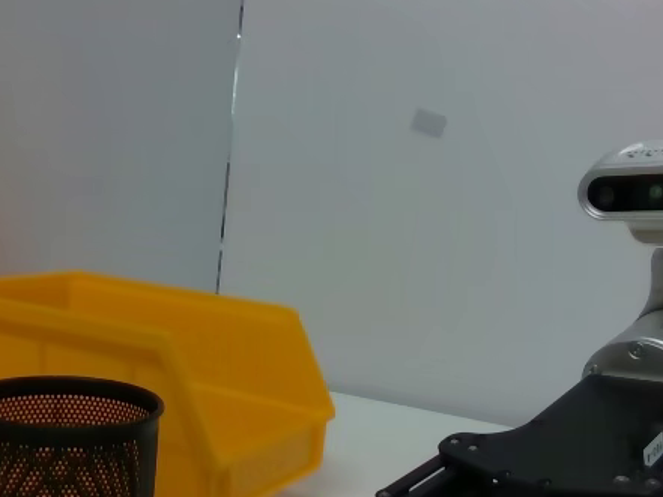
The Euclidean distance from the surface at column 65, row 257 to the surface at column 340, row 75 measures 334 millimeters.
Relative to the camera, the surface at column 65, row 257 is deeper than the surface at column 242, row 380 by 106 millimeters.
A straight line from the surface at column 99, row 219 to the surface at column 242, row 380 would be 222 millimeters long.
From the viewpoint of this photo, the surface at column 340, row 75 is 886 millimeters away.
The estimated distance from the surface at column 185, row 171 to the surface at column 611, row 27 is 391 millimeters.
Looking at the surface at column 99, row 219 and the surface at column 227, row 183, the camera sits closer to the surface at column 99, row 219.
